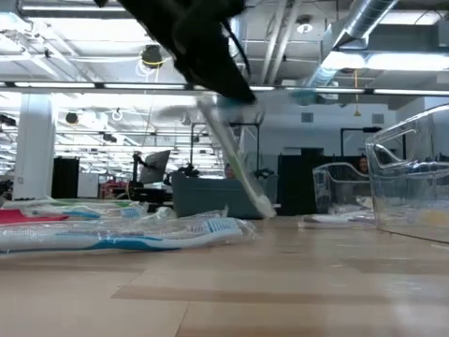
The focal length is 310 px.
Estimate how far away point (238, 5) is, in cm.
34.9
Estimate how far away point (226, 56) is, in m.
0.336
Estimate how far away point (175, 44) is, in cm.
26.6
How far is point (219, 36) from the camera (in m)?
0.320
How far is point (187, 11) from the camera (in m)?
0.261
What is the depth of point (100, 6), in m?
0.353
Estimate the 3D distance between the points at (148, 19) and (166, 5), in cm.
2.4
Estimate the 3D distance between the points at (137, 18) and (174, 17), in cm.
4.9
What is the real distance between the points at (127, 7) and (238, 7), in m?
0.124
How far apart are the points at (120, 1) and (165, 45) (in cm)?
6.7
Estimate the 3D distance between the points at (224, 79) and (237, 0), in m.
0.083
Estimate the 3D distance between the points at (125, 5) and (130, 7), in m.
0.007
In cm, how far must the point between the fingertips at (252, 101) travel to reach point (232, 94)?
2.8
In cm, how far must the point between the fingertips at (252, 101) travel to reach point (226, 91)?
3.5
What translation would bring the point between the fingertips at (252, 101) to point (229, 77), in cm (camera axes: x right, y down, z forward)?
-2.7, -2.3, -1.8
